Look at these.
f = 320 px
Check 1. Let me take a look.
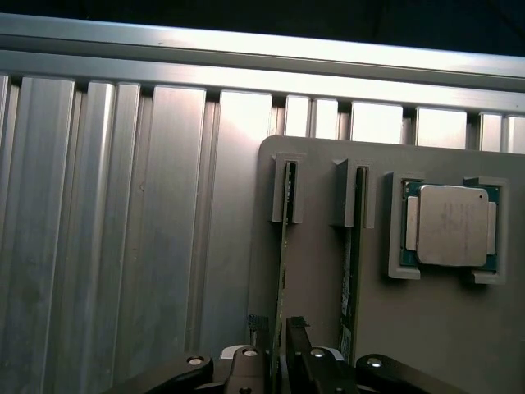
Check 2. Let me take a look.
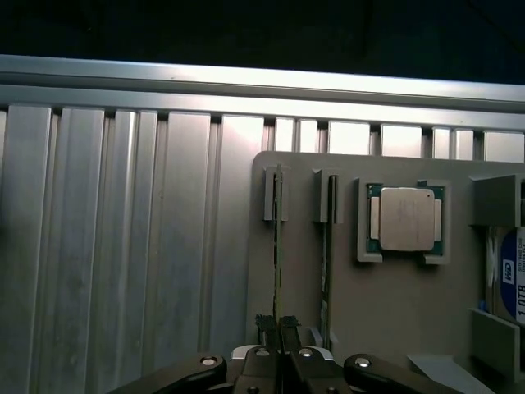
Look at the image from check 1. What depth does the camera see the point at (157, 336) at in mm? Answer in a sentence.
The range from the camera to the point at (157, 336) is 185 mm.

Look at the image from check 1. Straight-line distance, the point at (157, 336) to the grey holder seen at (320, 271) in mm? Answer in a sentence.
Going straight from the point at (157, 336) to the grey holder seen at (320, 271) covers 101 mm.

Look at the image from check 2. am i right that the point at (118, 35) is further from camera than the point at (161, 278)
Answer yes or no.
Yes

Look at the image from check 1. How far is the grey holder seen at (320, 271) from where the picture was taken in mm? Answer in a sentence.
The camera sees the grey holder seen at (320, 271) at a depth of 182 mm.

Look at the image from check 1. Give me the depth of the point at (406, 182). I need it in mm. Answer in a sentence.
The point at (406, 182) appears at a camera distance of 175 mm.

